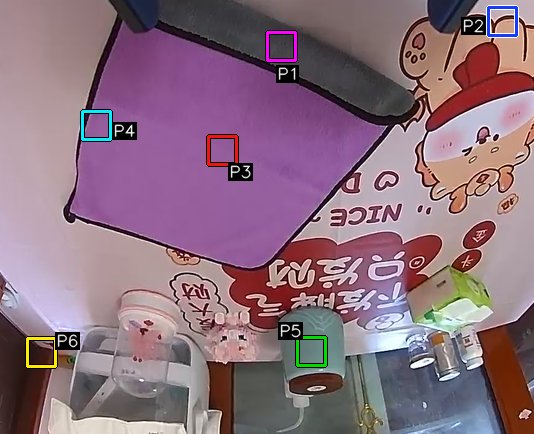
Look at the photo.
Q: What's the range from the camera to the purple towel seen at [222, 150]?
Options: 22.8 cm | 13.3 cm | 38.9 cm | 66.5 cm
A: 38.9 cm
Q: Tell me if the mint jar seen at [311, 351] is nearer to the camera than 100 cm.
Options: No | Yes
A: Yes
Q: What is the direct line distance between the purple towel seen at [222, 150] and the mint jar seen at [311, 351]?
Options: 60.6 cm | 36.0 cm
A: 36.0 cm
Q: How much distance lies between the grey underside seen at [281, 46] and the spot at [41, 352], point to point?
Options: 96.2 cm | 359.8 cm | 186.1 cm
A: 359.8 cm
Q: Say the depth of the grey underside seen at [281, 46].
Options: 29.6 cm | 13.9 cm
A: 29.6 cm
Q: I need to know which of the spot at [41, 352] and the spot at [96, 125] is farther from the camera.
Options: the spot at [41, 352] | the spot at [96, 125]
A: the spot at [41, 352]
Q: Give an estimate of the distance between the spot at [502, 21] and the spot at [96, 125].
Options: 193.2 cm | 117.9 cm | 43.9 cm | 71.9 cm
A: 43.9 cm
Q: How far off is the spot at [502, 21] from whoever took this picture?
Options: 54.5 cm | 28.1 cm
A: 28.1 cm
